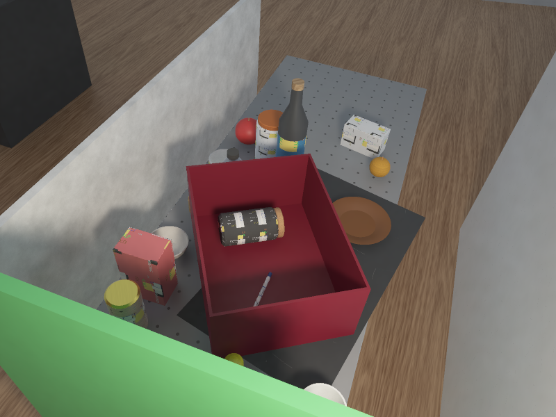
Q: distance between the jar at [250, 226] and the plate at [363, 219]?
31.9 cm
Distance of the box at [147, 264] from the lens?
89.4 cm
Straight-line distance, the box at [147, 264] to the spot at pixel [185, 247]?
17.2 cm
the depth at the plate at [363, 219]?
120.5 cm
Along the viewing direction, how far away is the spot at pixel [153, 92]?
117.5 cm
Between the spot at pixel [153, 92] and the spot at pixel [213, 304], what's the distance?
56.3 cm
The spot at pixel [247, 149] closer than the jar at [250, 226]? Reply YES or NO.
NO
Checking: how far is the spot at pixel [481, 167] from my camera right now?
242.3 cm
